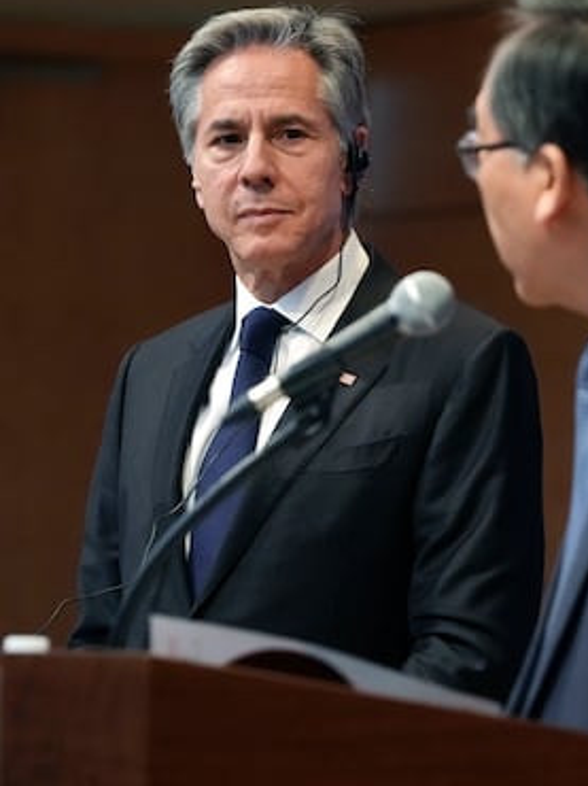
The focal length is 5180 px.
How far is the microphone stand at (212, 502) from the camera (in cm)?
475.6
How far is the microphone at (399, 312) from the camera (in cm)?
461.7
